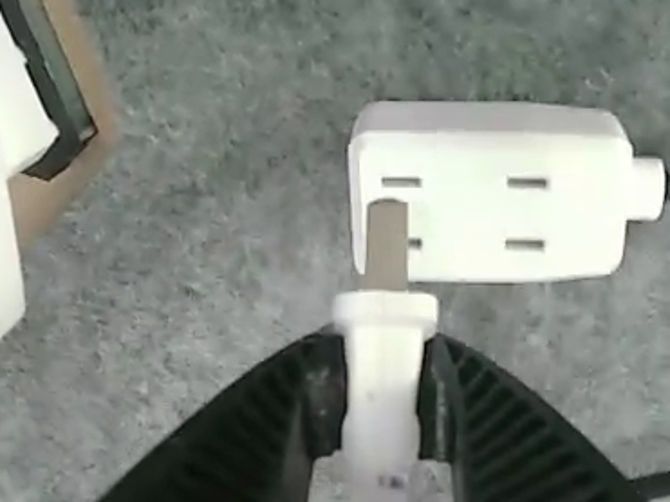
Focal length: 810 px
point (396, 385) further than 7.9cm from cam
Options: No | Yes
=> Yes
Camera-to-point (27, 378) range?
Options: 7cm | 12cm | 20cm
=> 20cm
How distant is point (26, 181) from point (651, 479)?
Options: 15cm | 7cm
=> 15cm
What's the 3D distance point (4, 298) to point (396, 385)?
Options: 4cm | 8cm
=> 8cm
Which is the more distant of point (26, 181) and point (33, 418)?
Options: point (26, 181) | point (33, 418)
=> point (33, 418)
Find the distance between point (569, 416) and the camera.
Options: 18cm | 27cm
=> 18cm
